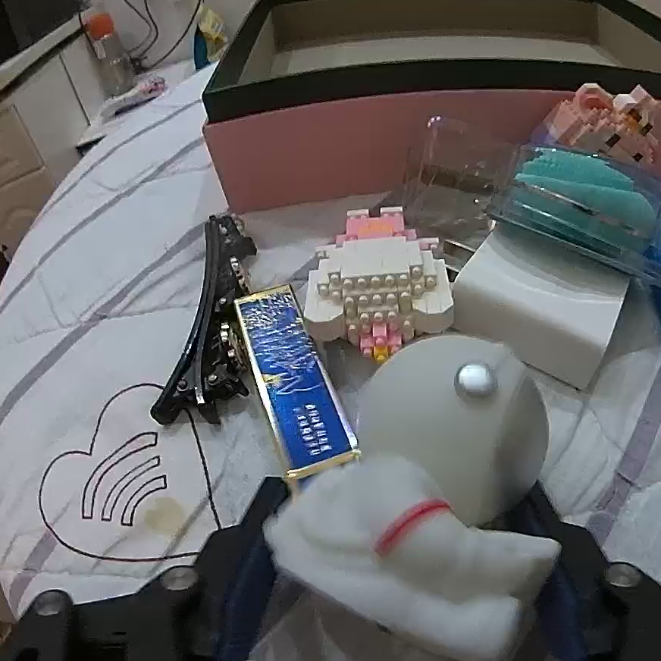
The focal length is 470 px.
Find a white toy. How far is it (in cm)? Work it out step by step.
Location: (378, 285)
Edge pixels: (319, 260), (452, 307)
Span in pixels = sqrt((452 - 319)^2 + (307 - 260)^2) = 141 px
True span: about 4.2 cm
Depth = focal length * true span / span in pixels = 470 * 4.2 / 141 = 14.0 cm
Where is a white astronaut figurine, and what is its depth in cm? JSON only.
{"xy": [383, 535], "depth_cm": 7.8}
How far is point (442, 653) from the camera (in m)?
0.075
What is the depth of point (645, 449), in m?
0.120
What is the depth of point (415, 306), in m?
0.130
